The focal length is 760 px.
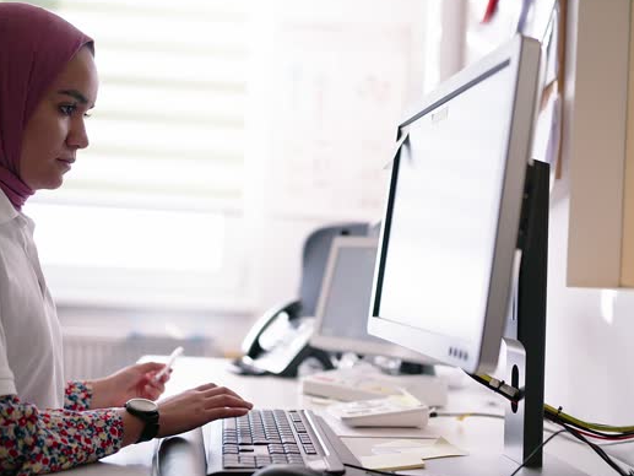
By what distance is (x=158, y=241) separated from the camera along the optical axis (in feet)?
10.8

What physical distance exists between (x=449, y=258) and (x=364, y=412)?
1.43ft

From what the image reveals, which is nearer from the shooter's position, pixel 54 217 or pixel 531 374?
pixel 531 374

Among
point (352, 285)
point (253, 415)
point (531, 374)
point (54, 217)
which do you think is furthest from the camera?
point (54, 217)

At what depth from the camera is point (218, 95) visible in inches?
129

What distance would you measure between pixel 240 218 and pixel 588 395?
88.5 inches

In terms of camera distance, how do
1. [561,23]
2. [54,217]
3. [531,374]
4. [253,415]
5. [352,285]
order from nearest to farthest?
[531,374]
[253,415]
[561,23]
[352,285]
[54,217]

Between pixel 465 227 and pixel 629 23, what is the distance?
643 mm

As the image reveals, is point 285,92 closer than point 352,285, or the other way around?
point 352,285

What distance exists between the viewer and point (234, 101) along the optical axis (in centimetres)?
329

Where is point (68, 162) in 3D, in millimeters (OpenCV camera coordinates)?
(-411, -124, 1240)

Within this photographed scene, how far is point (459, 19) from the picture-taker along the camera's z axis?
7.66 ft

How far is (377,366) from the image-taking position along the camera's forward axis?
186cm

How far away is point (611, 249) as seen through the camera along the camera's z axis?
4.16 ft

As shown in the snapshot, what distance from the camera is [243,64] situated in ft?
10.8

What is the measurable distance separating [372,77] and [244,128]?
1.96ft

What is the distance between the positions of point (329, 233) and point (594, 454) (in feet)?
5.39

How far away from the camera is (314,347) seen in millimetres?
1944

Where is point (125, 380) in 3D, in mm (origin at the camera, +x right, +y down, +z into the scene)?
(-356, 266, 1396)

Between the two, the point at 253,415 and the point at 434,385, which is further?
the point at 434,385

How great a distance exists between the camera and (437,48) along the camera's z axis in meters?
2.40

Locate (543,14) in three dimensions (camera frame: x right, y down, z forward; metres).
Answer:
(0.42, -0.41, 1.40)

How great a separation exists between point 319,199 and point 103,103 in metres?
1.01
